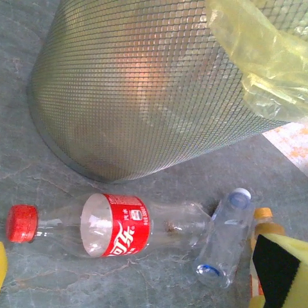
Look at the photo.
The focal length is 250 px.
- What side-to-side motion aligns the claw with the orange-cap bottle at 263,221? Say it as you would aloud.
- right by twenty-four centimetres
- How far forward must the end effector still travel before its fingertips draw level with the yellow bag at 270,51? Say it as you would aloud.
- five centimetres
- Is the gripper to the left of the yellow bag at 270,51 in the image?
- yes
